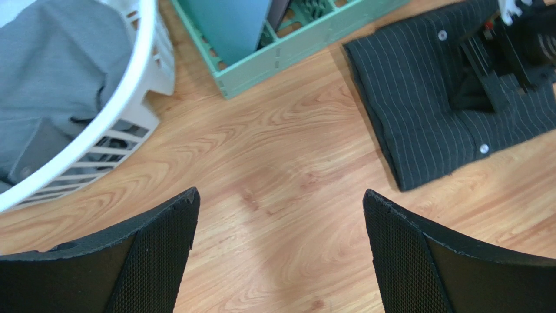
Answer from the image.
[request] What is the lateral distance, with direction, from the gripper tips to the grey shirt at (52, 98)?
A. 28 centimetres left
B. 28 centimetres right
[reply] A
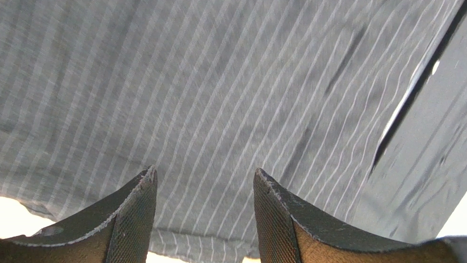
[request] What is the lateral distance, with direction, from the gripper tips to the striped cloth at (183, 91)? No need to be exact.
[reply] 2 centimetres left
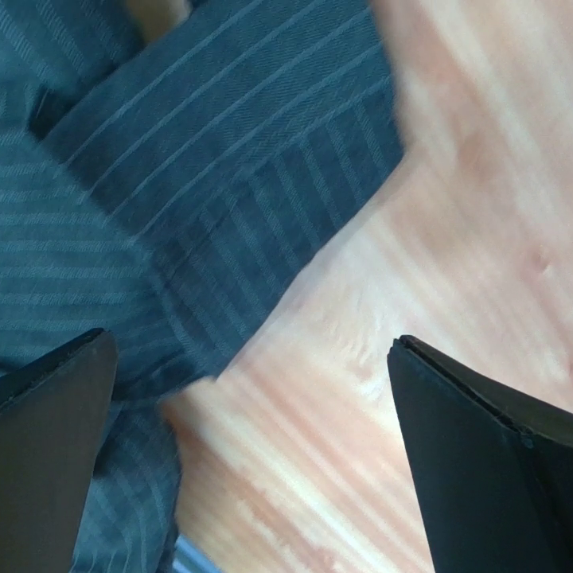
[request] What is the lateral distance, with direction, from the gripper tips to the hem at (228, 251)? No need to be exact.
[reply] 1 centimetre left
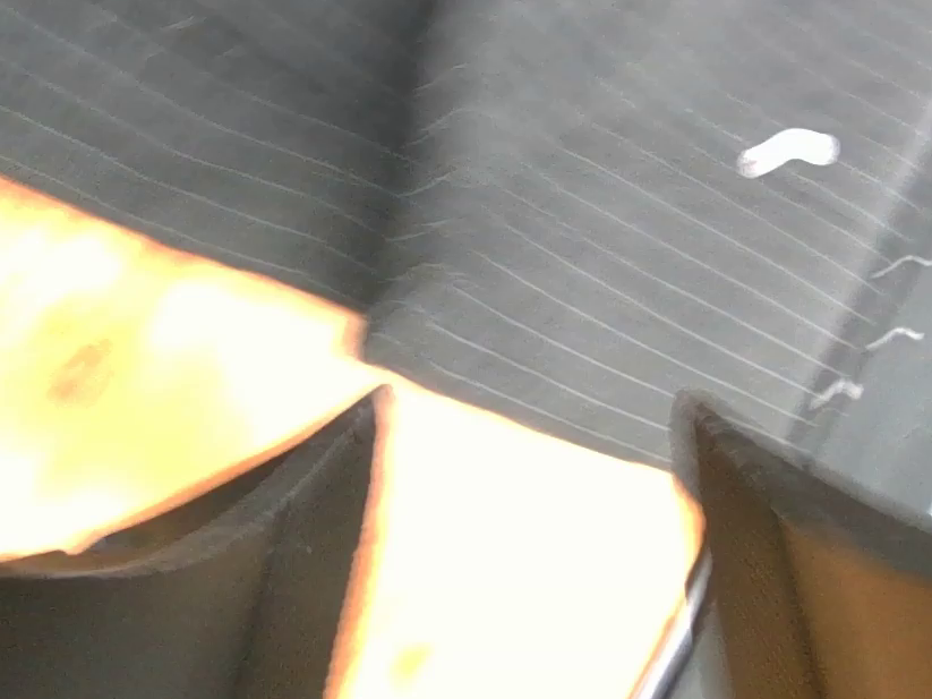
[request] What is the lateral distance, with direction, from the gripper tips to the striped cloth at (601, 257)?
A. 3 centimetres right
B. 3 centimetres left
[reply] A
